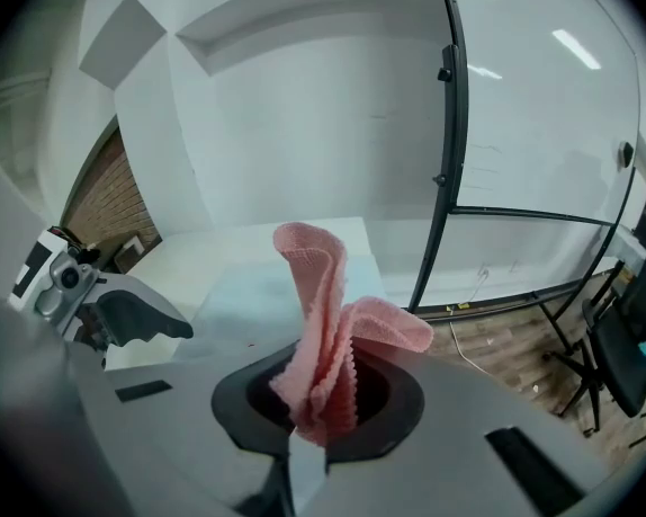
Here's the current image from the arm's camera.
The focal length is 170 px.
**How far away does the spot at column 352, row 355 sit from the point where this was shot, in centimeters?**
~8.4 centimeters

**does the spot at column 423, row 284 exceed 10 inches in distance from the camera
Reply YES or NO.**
YES

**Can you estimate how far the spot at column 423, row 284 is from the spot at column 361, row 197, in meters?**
~0.374 meters

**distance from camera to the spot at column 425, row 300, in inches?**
~35.7 inches

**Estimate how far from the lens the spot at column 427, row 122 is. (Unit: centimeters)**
~40.3 centimeters

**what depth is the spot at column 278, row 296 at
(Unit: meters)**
~0.201 meters

